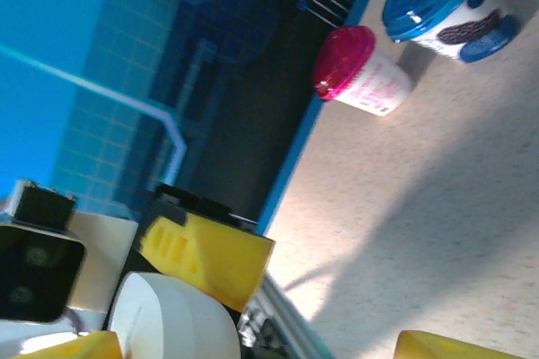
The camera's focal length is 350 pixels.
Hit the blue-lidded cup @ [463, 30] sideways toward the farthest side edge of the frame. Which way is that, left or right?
left
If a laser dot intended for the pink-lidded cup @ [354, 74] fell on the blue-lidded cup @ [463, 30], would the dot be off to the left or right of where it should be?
right
